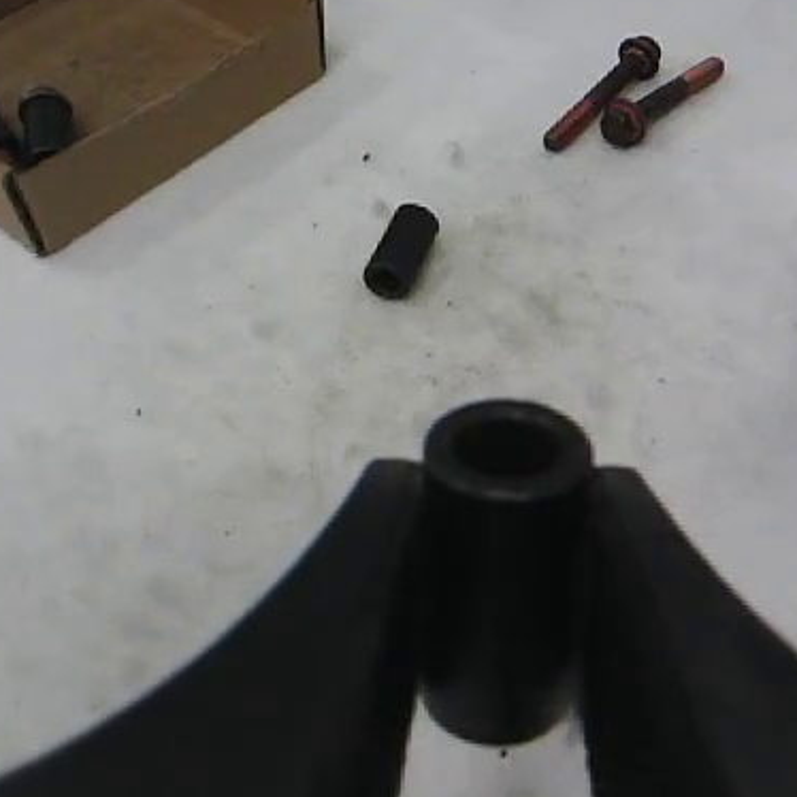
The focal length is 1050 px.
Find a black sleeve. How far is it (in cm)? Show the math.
Pixel: (499, 595)
Opposite edges: (503, 747), (509, 399)
Size in pixels = √((509 - 503)² + (747 - 399)²) = 348 px
True size ≈ 3.6 cm
Distance from the camera = focal length × true size / size in pixels = 1050 × 3.6 / 348 = 10.9 cm
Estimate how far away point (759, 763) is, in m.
0.064
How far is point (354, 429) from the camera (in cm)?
33.0
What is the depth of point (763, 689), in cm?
7.4
